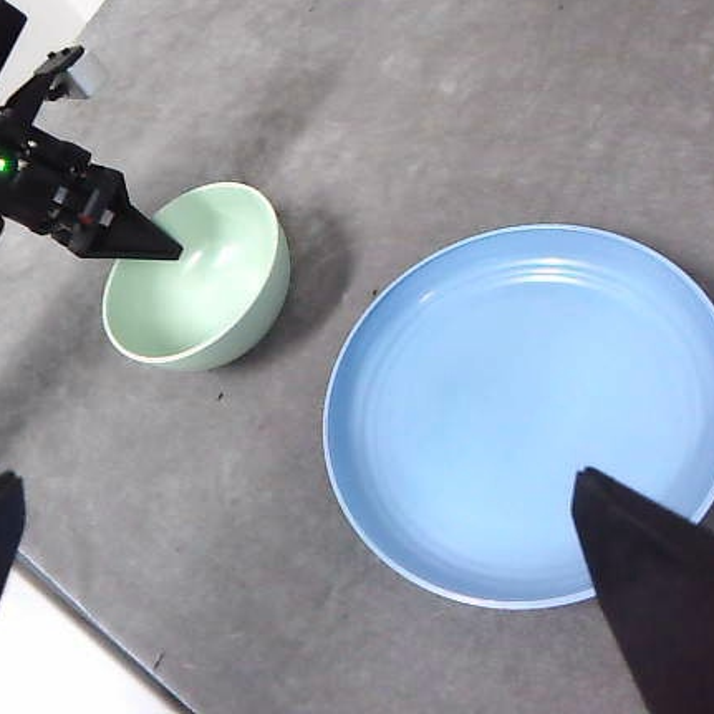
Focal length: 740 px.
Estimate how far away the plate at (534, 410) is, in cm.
34.4
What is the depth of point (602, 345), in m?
0.373
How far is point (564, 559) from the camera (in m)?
0.331
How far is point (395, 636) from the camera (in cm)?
35.9
